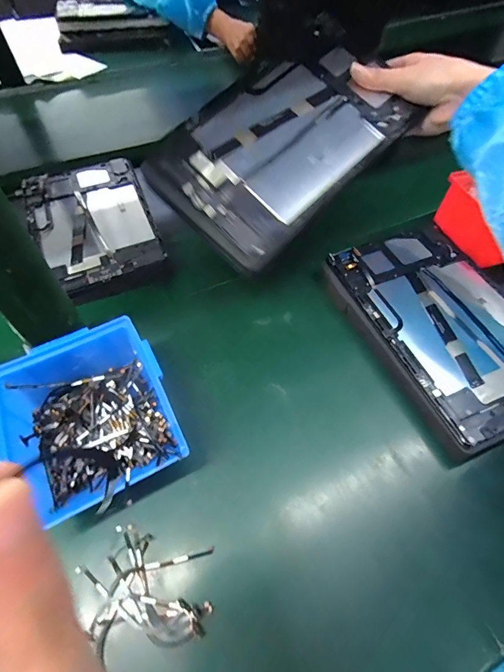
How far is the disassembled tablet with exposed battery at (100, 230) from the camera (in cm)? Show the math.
Endpoints: (66, 171), (112, 294)
Real span ≈ 17.3 cm
Span in pixels = √((112 - 66)² + (294 - 171)²) = 131 px
Focal length ≈ 360 px
Depth = focal length · real span / span in pixels = 360 · 17.3 / 131 = 47.5 cm
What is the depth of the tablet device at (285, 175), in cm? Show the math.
Endpoints: (185, 219), (354, 58)
Real span ≈ 22.1 cm
Span in pixels = √((354 - 185)² + (219 - 58)²) = 233 px
Depth = focal length · real span / span in pixels = 360 · 22.1 / 233 = 34.1 cm
